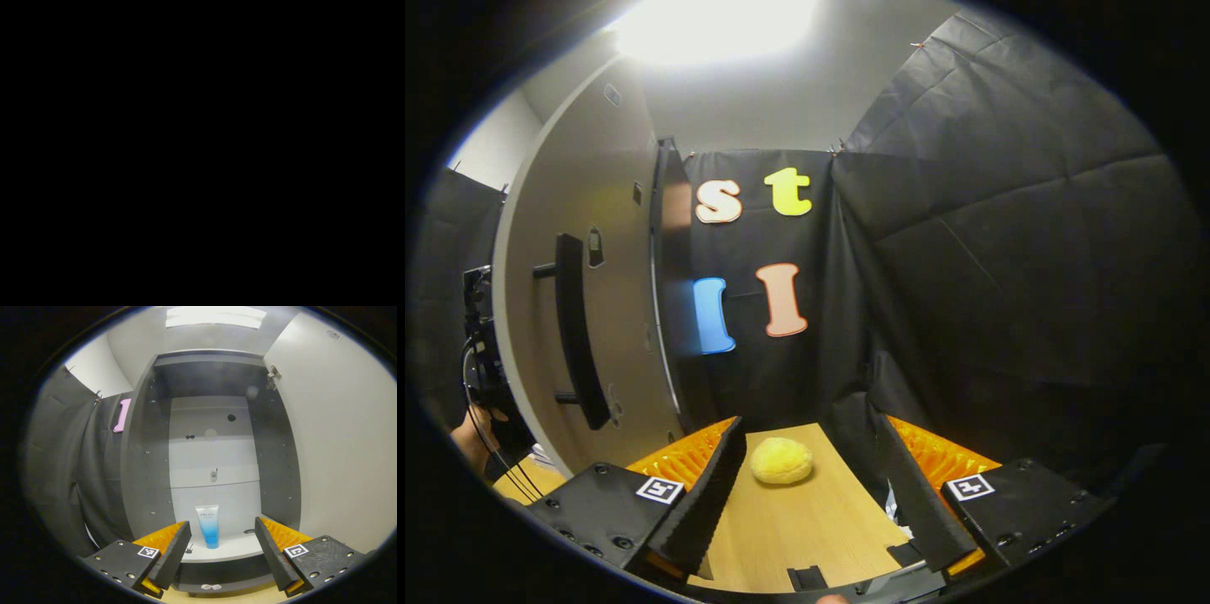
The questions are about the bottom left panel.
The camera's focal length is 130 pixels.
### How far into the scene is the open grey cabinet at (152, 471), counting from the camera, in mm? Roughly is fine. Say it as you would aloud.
three hundred forty-eight millimetres

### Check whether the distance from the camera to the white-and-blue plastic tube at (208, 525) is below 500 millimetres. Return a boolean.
true

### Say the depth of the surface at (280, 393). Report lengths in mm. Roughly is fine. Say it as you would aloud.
two hundred seventy-seven millimetres

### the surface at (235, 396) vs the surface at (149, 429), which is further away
the surface at (235, 396)

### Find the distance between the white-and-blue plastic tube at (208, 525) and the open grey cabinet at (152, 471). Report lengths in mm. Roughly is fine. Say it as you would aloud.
two hundred fourteen millimetres

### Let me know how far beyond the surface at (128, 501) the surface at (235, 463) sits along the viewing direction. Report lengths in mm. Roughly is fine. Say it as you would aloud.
two hundred eighty-nine millimetres

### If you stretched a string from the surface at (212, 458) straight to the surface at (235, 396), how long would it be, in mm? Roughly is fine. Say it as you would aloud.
three hundred seventy-five millimetres

